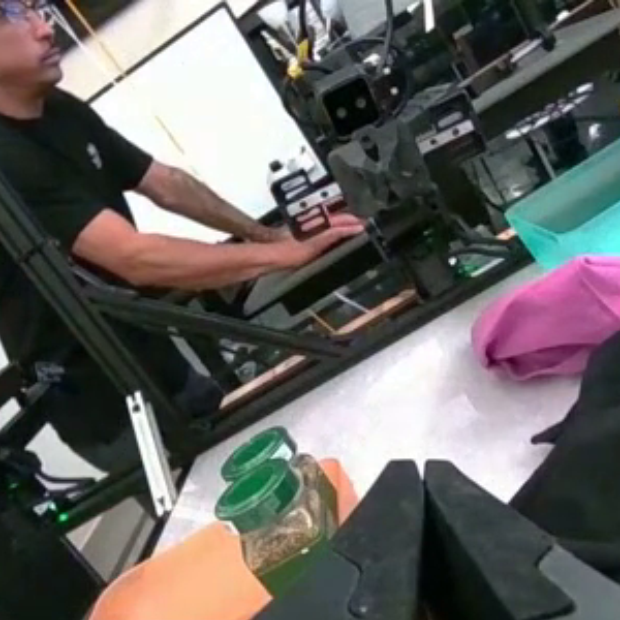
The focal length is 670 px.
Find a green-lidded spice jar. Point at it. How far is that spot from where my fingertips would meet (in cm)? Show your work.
Where the fingertips would meet: pixel (426, 488), depth ~ 10.9 cm
Green-lidded spice jar: pixel (273, 507), depth ~ 33.1 cm
Ahead = object depth - fingertip depth = 33.1 - 10.9 = 22.2 cm
Right of the fingertips ~ -5.4 cm
Down from the fingertips ~ 4.7 cm
Straight-line distance = sqrt(ahead**2 + right**2 + down**2) = sqrt(22.2**2 + (-5.4)**2 + 4.7**2) = 23.3 cm
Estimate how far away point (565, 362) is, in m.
0.471
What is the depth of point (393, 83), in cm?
58.6
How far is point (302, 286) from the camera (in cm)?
113.5
